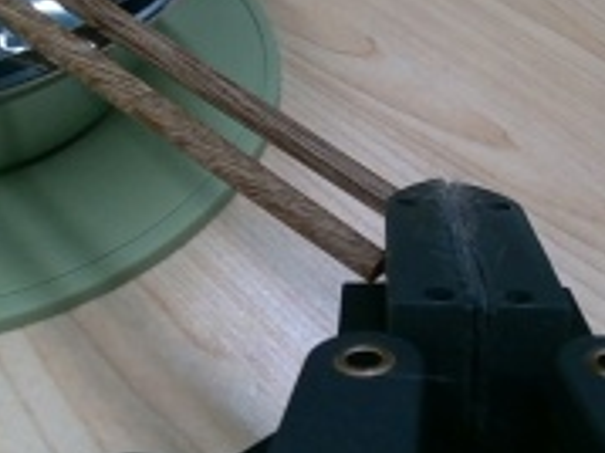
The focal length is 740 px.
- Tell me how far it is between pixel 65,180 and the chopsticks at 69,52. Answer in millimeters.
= 72
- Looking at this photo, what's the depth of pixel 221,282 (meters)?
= 0.163
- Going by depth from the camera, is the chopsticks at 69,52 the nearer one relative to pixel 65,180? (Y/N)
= Y
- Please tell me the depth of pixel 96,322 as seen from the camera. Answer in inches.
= 6.2
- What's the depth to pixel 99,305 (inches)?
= 6.3
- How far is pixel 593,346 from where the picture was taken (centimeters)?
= 7.4
